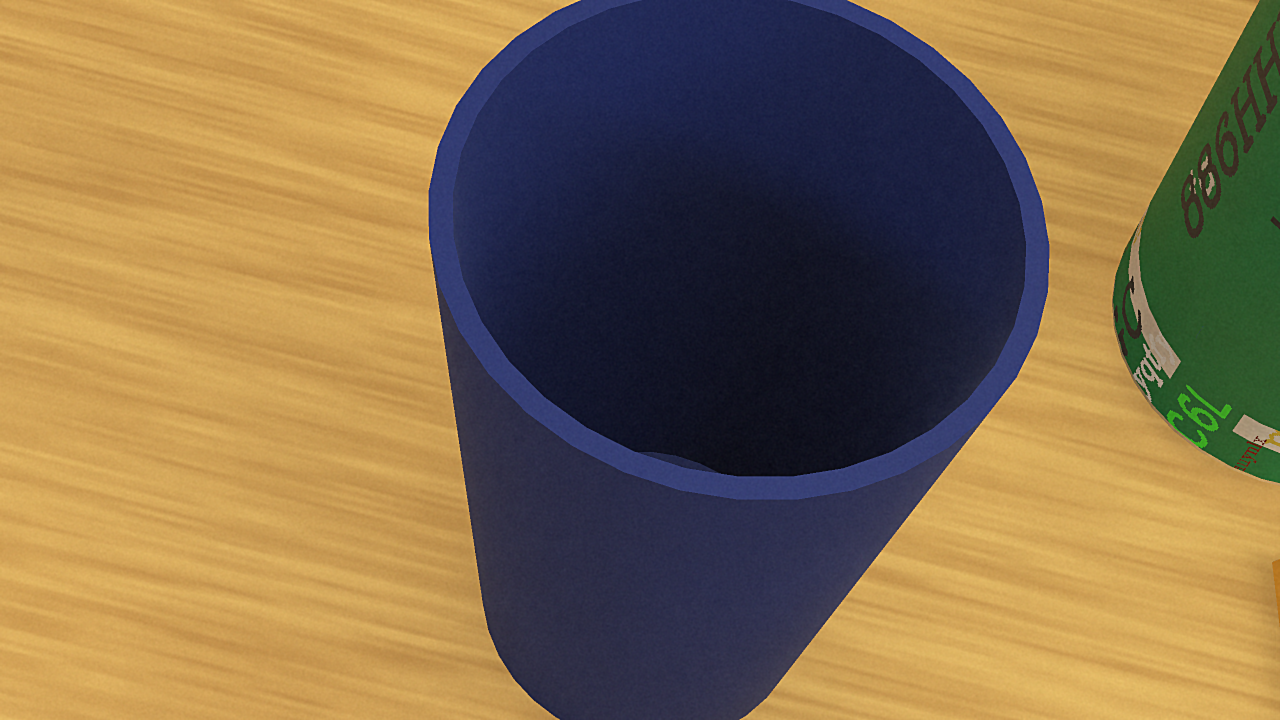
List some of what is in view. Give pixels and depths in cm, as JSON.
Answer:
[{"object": "cup", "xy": [715, 329], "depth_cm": 35.4}]

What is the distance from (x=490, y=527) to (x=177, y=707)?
0.075m

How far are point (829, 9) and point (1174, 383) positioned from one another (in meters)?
0.126

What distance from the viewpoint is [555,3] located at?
1.428 ft

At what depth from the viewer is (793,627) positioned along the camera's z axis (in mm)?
314

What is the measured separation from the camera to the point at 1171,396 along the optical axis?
392mm

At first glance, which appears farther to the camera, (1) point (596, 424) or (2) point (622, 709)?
(1) point (596, 424)

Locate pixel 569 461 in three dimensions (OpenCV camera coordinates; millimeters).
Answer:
(-8, 12, 263)

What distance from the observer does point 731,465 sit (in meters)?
0.379

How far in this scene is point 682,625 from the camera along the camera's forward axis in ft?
0.991

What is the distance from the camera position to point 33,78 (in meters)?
0.413

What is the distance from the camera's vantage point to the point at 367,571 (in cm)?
37.1

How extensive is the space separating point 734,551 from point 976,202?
5.9 centimetres

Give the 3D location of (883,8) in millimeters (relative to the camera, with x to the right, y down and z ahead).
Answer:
(49, -70, 443)

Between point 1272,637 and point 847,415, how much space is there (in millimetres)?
95

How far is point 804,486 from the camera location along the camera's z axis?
25.9 centimetres

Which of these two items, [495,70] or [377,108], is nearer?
[495,70]

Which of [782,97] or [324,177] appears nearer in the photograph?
[782,97]
